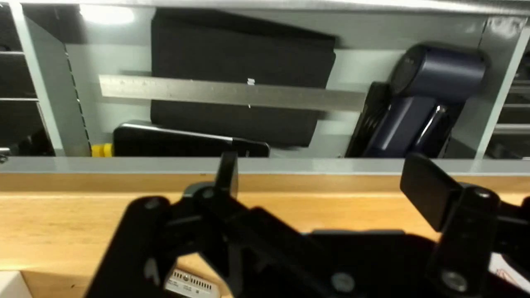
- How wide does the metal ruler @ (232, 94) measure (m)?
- 0.025 m
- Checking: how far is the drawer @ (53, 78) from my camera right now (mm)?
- 345 mm
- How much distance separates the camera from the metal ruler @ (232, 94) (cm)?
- 34.6 cm
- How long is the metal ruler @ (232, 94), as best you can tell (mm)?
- 308 mm
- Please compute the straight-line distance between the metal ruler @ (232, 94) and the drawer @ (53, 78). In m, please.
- 0.203 m
